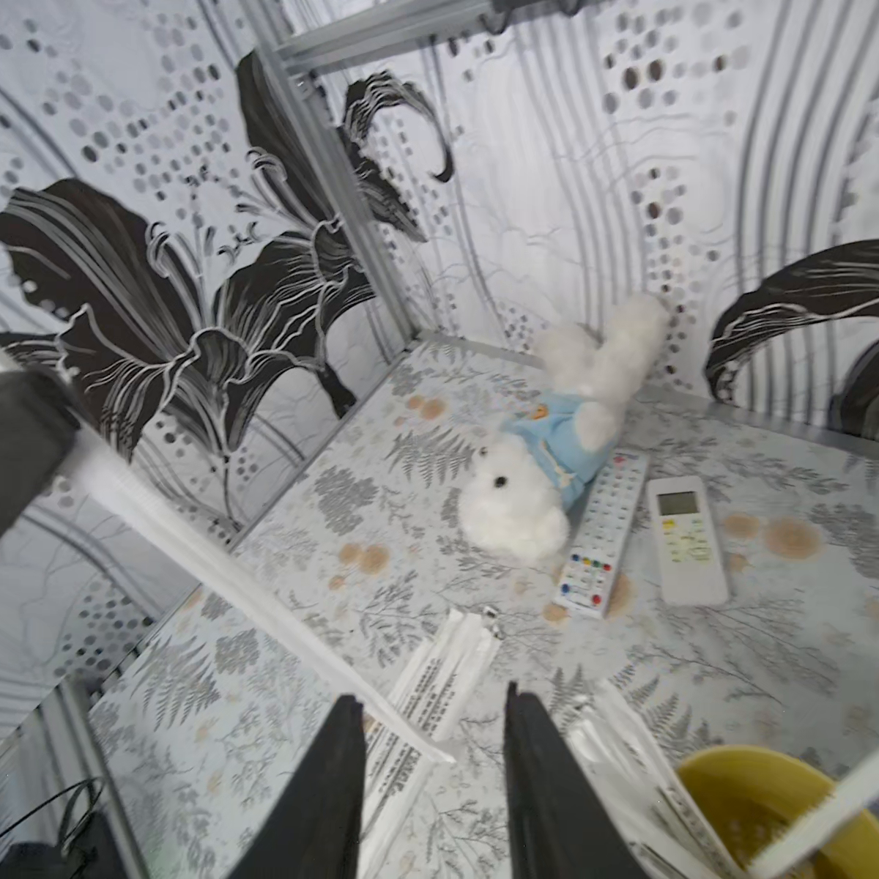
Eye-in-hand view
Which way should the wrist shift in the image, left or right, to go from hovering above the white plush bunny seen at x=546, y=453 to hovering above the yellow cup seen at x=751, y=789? Right
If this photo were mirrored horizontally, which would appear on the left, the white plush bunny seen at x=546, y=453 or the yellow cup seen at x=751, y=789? The yellow cup
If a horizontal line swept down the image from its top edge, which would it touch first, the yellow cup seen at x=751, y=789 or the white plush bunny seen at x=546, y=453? The white plush bunny
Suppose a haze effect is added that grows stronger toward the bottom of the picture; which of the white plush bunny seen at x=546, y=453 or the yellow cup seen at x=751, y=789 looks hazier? The yellow cup
